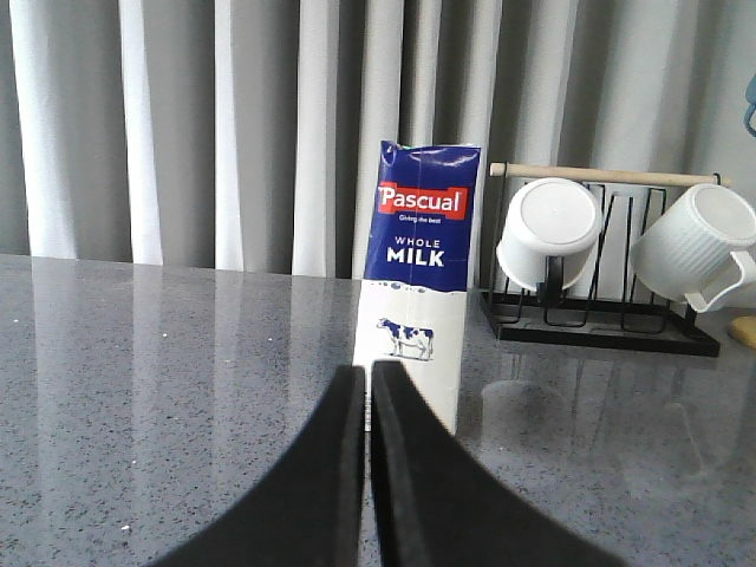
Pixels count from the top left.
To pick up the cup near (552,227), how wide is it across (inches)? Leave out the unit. 3.4
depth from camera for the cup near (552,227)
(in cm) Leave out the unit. 55.2
